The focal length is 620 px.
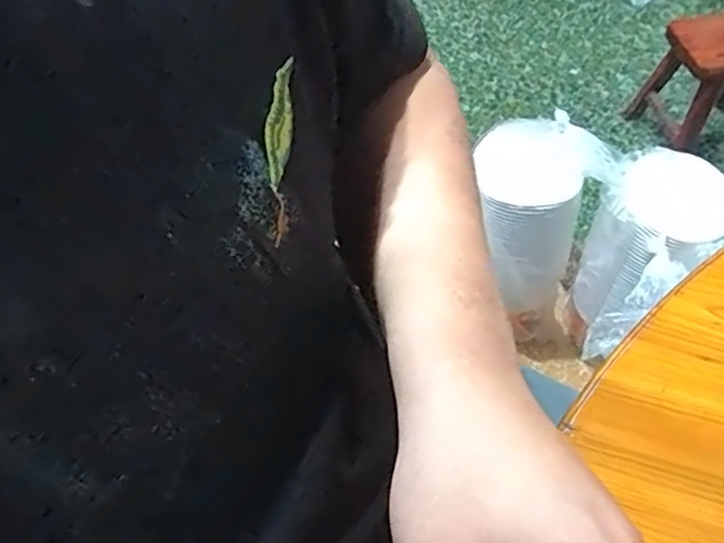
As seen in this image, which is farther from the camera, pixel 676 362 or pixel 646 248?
pixel 646 248

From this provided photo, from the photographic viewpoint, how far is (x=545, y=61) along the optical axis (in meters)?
1.71

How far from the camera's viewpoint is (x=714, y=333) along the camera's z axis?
37.6cm

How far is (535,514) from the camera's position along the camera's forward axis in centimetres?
20.0

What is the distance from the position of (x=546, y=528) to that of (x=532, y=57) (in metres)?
1.73

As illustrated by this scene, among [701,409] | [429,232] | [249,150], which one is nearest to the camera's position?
[249,150]

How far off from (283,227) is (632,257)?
0.77 m

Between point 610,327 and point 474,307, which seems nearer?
point 474,307

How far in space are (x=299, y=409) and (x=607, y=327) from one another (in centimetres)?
60.2

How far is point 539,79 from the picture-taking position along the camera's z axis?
1.66 meters

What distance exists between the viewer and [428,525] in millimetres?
212

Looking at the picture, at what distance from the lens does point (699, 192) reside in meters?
0.84

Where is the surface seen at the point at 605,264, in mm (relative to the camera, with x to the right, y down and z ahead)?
(389, -11, 955)

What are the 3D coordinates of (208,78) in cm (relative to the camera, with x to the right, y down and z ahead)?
(-4.9, -6.3, 21.3)

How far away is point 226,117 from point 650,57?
5.910 feet

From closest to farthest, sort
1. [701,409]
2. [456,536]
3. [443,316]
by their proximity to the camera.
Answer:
[456,536] < [443,316] < [701,409]

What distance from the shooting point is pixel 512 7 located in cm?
187.9

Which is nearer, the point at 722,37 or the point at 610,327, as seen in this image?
the point at 610,327

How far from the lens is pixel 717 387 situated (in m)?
0.35

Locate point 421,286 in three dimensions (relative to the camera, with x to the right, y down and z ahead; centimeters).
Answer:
(2.7, 0.7, 27.7)

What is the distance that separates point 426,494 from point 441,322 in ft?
0.24

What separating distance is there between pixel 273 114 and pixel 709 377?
0.989 feet

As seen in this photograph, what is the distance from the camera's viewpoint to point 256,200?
22.9 cm
